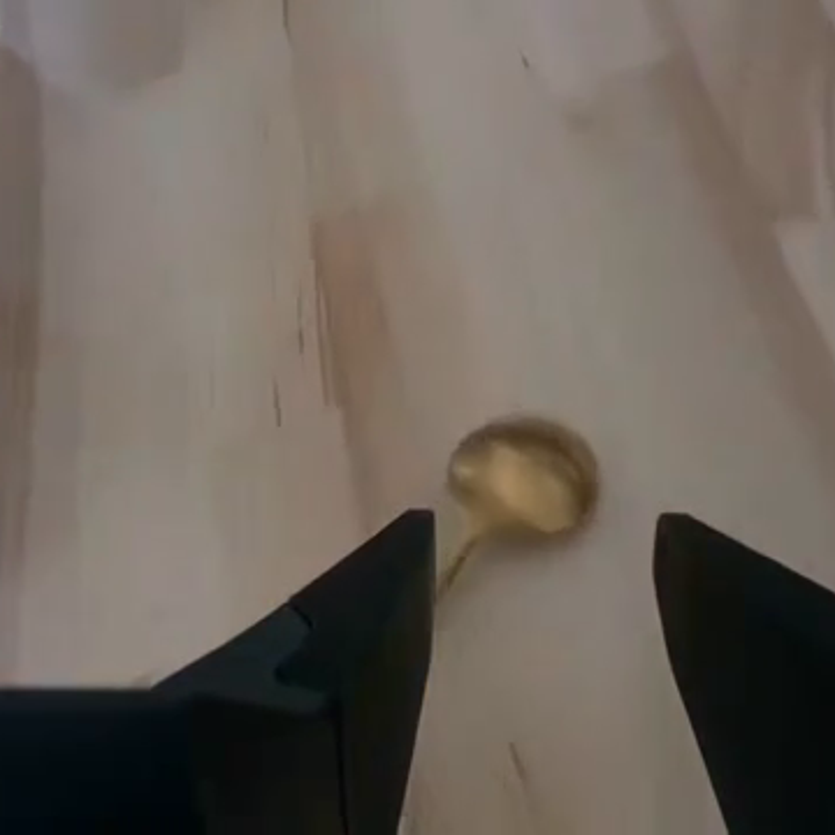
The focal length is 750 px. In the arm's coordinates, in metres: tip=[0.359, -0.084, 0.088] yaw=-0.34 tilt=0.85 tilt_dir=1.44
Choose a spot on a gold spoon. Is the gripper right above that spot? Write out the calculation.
Gold spoon: at (523, 467)
Where the gripper would land: (615, 663)
Offset right in the picture: about -0.020 m
Offset up in the picture: about 0.050 m
Picture right, in the arm's axes = (cos(yaw), sin(yaw)) = (cos(-0.34), sin(-0.34)) = (0.943, -0.333)
Picture up, in the arm's axes = (-sin(yaw), cos(yaw)) = (0.333, 0.943)
Move = offset right * picture right + offset up * picture up = -0.020 * (0.943, -0.333) + 0.050 * (0.333, 0.943) = (-0.002, 0.054) m
New position = tip + move = (0.359, -0.084) + (-0.002, 0.054) = (0.357, -0.030) m
Length of the move = sqrt((-0.002)^2 + 0.054^2) = 0.054 m
Lined up (within 0.02 m)? 0.054 >= 0.02, so no
